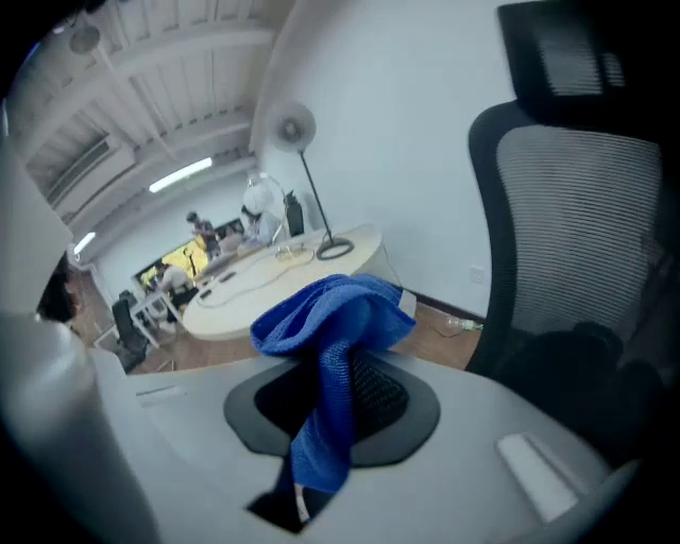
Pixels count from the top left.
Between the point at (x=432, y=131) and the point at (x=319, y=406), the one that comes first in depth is the point at (x=319, y=406).
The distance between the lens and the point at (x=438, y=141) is 19.2in.
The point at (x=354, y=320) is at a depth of 3.7in.
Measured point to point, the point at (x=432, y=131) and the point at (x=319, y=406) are 33.2in apart.
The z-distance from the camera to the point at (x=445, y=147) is 18.8in.
